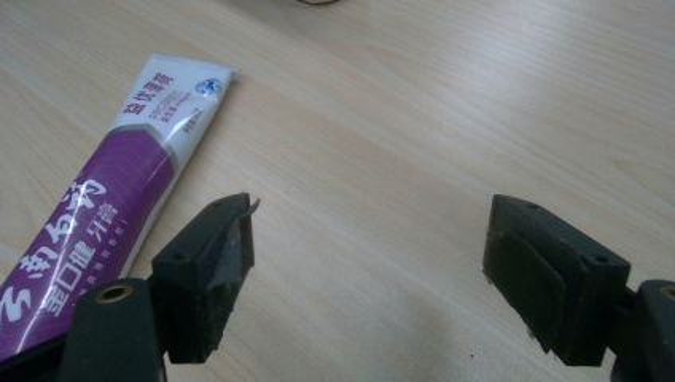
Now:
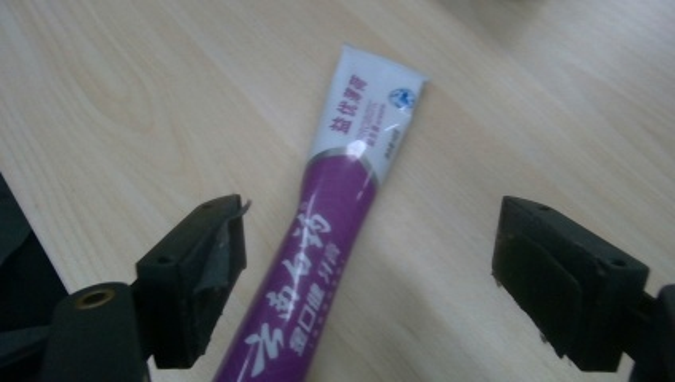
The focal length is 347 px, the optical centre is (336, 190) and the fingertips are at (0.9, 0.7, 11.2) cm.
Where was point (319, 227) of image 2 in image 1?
[91, 190]
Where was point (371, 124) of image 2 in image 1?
[168, 106]
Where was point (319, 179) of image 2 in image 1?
[104, 150]
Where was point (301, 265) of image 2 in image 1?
[65, 225]
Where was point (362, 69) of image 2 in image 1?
[168, 68]
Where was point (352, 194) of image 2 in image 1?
[138, 161]
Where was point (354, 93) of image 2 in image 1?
[156, 85]
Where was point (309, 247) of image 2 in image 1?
[77, 208]
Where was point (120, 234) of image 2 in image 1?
out of view
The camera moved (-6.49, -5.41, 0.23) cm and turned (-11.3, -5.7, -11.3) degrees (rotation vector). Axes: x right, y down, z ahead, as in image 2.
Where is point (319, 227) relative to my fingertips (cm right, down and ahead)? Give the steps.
Same point in image 1: (91, 190)
Lens distortion: small
With the camera's turn undone = (91, 190) rotated by (11.3, 5.7, 11.3) degrees = (144, 79)
Disparity in x = 144 − 319 = -175 px
Pixels from centre = 144 − 336 = -192 px
Depth = (focal length × move right − pixels from centre × move ahead) / disparity = (347 × (-6.49) − (-192) × 0.23) / (-175) = (-2252.03 − (-44.16)) / (-175) = -2207.87 / (-175) = 12.6 cm
Right of the camera = (x − centre x) × depth / focal length = (319 − 336) × 12.6 / 347 = -0.6 cm
Down from the camera = (y − centre y) × depth / focal length = (227 − 190) × 12.6 / 347 = 1.3 cm
From the fingertips = (right, down, depth) − fingertips = (-0.6, 1.3, 12.6) − (0.9, 0.7, 11.2) = (-1.5, 0.6, 1.4) cm
Would the fingertips close on that exact spot? maybe
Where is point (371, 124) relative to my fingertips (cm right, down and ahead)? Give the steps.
Same point in image 1: (168, 106)
Lens distortion: small
With the camera's turn undone = (168, 106) rotated by (11.3, 5.7, 11.3) degrees = (224, 4)
Disparity in x = 224 − 371 = -147 px
Pixels from centre = 224 − 336 = -112 px
Depth = (focal length × move right − pixels from centre × move ahead) / disparity = (347 × (-6.49) − (-112) × 0.23) / (-147) = (-2252.03 − (-25.76)) / (-147) = -2226.27 / (-147) = 15.1 cm
Right of the camera = (x − centre x) × depth / focal length = (371 − 336) × 15.1 / 347 = 1.5 cm
Down from the camera = (y − centre y) × depth / focal length = (124 − 190) × 15.1 / 347 = -2.9 cm
From the fingertips = (right, down, depth) − fingertips = (1.5, -2.9, 15.1) − (0.9, 0.7, 11.2) = (0.6, -3.6, 3.9) cm
Would the fingertips close on that exact spot? no
